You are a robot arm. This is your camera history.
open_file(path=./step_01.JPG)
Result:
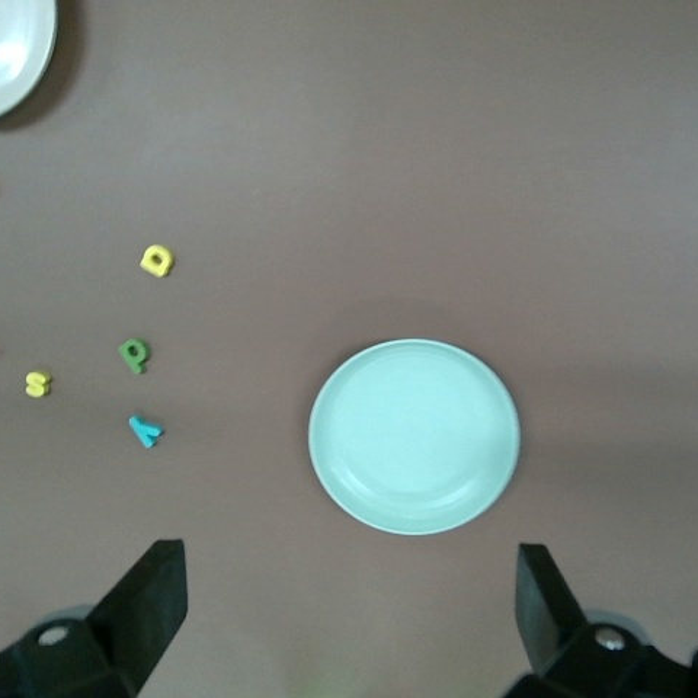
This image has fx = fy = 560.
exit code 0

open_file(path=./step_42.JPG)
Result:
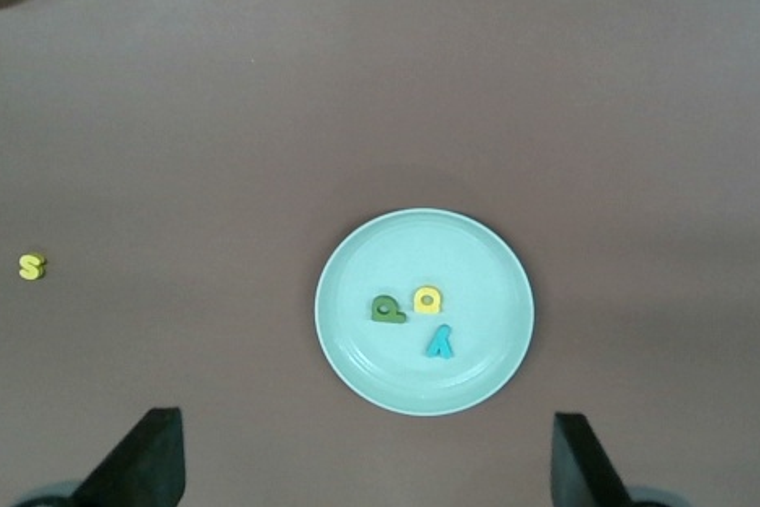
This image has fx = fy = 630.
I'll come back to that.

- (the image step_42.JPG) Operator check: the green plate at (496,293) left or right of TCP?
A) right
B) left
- A
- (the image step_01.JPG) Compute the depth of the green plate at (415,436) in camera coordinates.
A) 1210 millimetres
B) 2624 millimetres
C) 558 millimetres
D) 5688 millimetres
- C
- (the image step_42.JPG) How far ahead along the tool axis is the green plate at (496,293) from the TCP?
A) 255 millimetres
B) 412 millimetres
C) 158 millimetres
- B
